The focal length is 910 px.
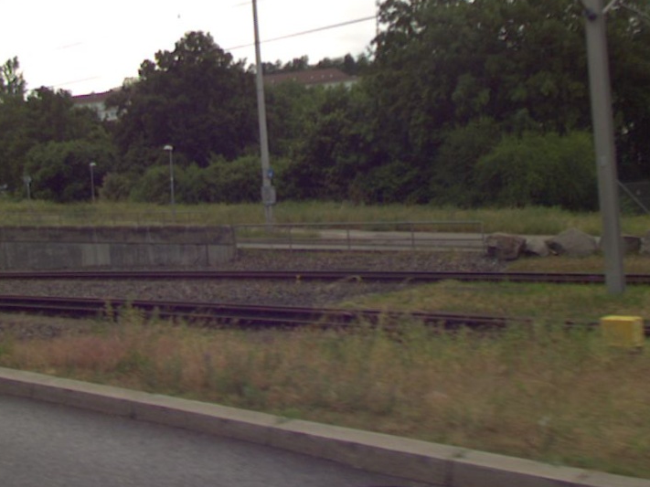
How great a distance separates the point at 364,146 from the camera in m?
52.4

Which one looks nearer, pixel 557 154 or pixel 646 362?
pixel 646 362

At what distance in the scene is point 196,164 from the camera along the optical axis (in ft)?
212

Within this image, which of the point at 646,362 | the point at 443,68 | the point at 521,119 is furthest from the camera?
the point at 443,68

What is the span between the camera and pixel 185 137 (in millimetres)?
64004

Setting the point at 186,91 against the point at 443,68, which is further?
the point at 186,91

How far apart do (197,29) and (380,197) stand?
77.5 feet

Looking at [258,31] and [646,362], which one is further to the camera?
[258,31]

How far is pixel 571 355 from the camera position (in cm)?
786

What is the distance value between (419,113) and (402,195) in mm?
4418

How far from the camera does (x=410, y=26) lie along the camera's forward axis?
2119 inches

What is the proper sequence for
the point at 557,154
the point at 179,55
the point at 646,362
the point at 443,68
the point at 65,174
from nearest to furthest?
1. the point at 646,362
2. the point at 557,154
3. the point at 443,68
4. the point at 179,55
5. the point at 65,174

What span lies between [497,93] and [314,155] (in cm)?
1109

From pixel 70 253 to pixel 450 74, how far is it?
25.1 metres

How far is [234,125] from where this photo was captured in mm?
63389

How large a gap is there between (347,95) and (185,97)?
1404 centimetres

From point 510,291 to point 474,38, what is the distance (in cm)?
3435

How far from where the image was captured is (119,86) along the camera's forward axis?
67.4 metres

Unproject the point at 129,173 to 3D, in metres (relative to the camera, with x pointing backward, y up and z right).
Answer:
(-63.41, 4.81, -13.88)

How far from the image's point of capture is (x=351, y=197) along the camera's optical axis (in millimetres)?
51635

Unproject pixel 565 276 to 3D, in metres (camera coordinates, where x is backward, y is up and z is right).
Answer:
(-20.16, -0.64, 4.99)

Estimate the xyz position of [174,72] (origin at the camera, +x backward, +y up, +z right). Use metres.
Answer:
(-65.81, 12.24, -11.12)

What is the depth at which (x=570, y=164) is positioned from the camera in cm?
4376
